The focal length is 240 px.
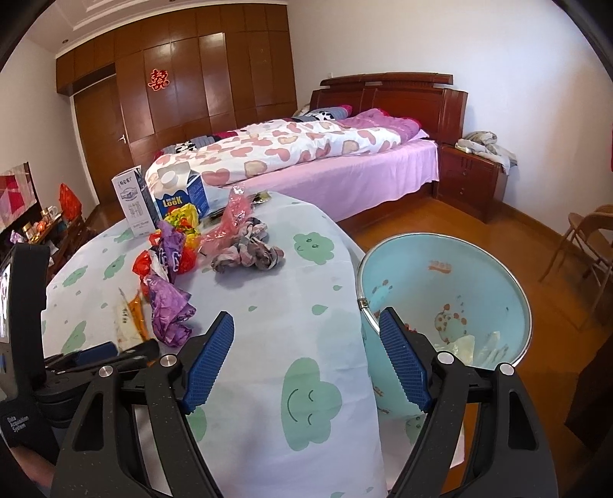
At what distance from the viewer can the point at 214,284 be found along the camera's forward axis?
10.02 inches

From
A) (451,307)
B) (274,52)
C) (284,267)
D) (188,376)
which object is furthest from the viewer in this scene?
(274,52)

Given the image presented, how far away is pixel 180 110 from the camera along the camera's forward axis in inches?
99.52

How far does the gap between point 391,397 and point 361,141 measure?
50.72 inches

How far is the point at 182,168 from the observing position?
35.7 cm

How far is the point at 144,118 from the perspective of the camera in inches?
90.23

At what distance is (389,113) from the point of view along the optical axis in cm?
183.0

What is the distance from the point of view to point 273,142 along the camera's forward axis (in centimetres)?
113.2

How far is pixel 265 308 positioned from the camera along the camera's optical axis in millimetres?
212

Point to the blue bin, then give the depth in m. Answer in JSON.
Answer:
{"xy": [444, 303], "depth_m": 0.336}

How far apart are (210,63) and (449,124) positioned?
3106 mm

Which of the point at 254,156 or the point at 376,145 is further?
the point at 376,145

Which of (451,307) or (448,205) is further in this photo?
(448,205)

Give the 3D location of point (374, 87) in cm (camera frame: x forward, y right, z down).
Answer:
(192.0, 73.3, -167.8)

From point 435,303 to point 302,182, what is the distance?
2.810 ft

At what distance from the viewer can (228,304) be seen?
0.225 m

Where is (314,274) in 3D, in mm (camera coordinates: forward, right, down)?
(243, 11, 24)

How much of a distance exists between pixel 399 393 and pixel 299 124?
172.1 centimetres
